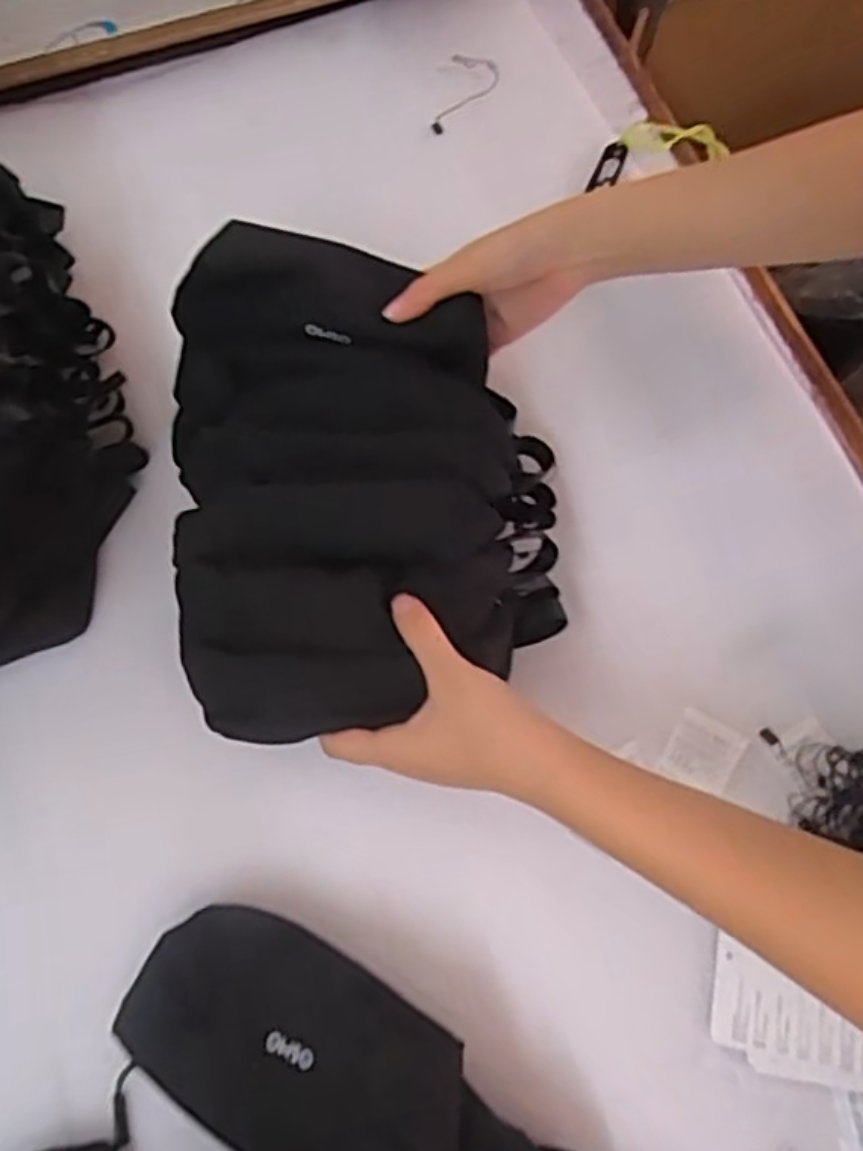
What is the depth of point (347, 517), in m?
0.47
